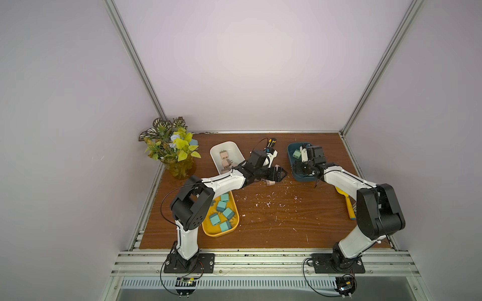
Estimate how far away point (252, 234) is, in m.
0.826
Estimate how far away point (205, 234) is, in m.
0.766
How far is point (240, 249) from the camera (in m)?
0.802
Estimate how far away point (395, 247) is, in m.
0.826
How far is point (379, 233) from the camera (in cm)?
46.2
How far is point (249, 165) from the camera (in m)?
0.731
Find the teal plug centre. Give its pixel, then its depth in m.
(221, 206), 0.887 m
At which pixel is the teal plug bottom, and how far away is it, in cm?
(228, 213), 85.6 cm
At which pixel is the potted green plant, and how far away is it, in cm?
(171, 143), 84.8 cm
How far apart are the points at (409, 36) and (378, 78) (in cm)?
19.6
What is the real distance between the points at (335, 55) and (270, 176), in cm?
86.9
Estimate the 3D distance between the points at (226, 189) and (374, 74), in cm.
94.1
